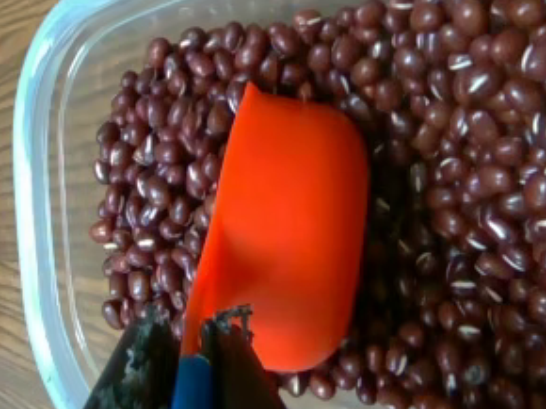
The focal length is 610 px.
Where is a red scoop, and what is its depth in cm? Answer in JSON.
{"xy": [281, 253], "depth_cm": 11.8}
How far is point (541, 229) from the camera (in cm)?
11.1
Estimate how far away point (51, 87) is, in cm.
15.9
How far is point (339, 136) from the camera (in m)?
0.128
